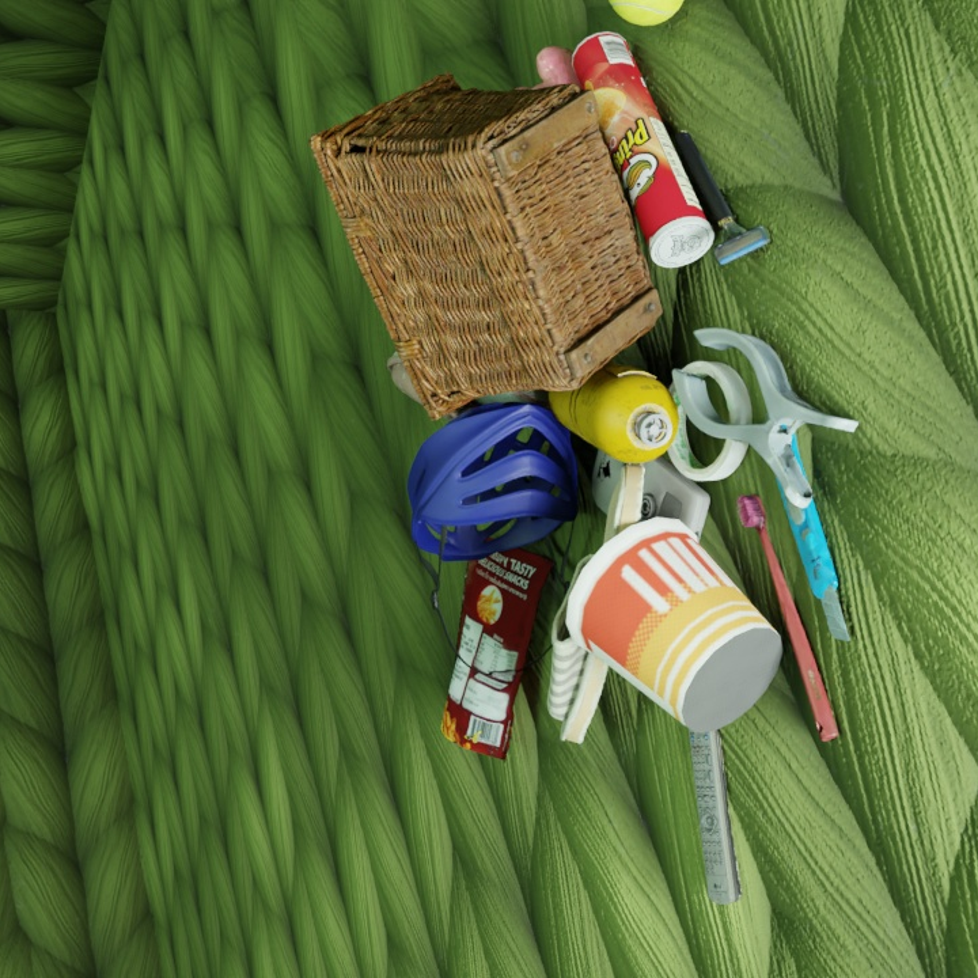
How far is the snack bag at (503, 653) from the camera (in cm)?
124.4
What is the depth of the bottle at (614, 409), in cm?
99.6
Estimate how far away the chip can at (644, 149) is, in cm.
100.9
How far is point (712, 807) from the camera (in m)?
0.972
